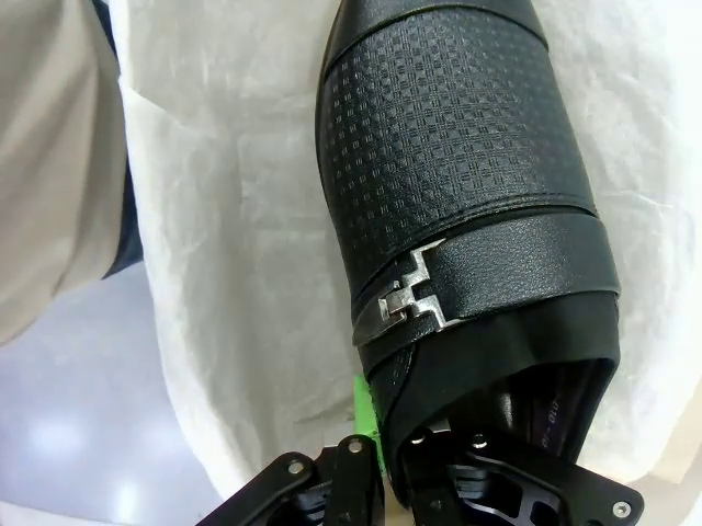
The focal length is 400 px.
distance camera the silver buckle at <411, 301>
Report lengths in metres. Tell me briefly. Somewhere near 0.105 metres.
From the camera, how far is the point at <468, 52>? Report lengths in metres. Tell me briefly. Maybe 0.110 metres.
what is the distance from camera to the point at <110, 447> minus the distance to the point at <284, 263>
Report lengths in metres. Tell me briefly. 1.123 metres behind.
What depth would a depth sensor at the camera report for the point at <231, 106>? Report lengths in metres. Tell me briefly. 0.213 metres or so.
Along the viewing direction, how far away is the point at <326, 436>? Report lengths in metres. Tell me briefly. The camera is 0.244 metres from the point at <326, 436>.
Which one's nearer, the point at <102, 336> or the point at <296, 206>? Tell me briefly. The point at <296, 206> is nearer.
